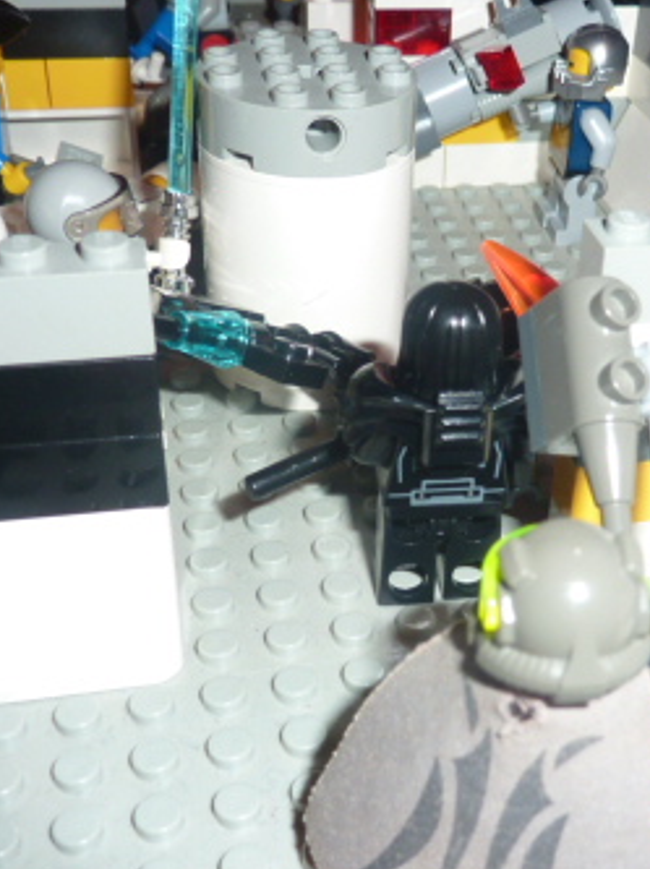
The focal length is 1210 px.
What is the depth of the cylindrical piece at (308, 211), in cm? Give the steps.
Opposite edges: (310, 31), (310, 331)
Physical size ≈ 4.6 cm
Apparent size = 331 - 31 = 300 px
Distance = focal length · physical size / apparent size = 1210 · 4.6 / 300 = 18.6 cm
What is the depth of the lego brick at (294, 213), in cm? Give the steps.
Opposite edges: (311, 30), (311, 332)
Physical size ≈ 4.7 cm
Apparent size = 332 - 30 = 302 px
Distance = focal length · physical size / apparent size = 1210 · 4.7 / 302 = 18.8 cm
